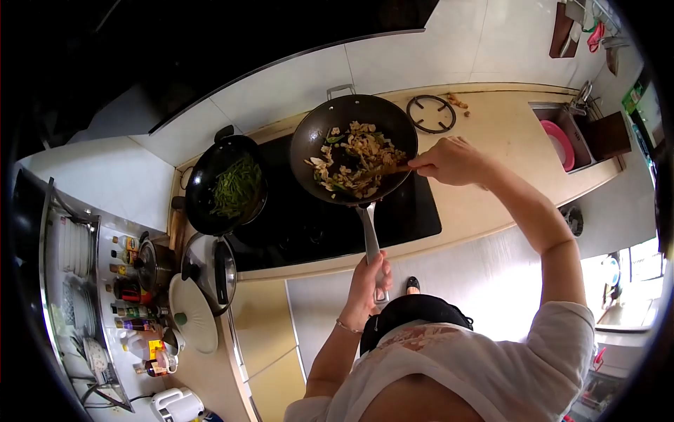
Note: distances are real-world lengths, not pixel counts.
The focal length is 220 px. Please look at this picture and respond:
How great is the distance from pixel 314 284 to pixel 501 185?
1188 mm

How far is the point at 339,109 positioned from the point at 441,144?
0.403 meters

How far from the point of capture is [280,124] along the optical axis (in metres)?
0.732

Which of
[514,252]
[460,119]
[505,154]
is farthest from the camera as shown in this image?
[514,252]

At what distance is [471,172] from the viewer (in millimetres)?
250

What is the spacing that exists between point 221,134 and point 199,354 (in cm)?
82.6

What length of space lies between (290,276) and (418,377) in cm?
45.8

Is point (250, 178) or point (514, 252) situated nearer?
point (250, 178)

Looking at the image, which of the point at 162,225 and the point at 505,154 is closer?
the point at 505,154

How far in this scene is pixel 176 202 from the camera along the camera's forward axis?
0.740 meters

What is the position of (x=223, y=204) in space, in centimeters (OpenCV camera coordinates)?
(-37.4, 0.2, 60.9)

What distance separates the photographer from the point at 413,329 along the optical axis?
14.17 inches

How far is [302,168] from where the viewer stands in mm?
549

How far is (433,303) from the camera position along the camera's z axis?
0.434 metres

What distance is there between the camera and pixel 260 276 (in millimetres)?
596

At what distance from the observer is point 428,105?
2.171ft

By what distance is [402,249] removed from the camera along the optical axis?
57.3 cm

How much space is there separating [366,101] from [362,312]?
533 millimetres

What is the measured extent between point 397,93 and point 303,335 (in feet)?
4.613

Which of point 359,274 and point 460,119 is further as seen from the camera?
point 460,119

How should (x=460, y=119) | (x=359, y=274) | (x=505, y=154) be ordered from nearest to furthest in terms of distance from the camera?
(x=359, y=274), (x=505, y=154), (x=460, y=119)

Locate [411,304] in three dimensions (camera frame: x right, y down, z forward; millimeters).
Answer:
(163, 238, 456)

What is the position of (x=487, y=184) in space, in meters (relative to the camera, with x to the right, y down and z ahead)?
(0.191, -0.026, 0.239)
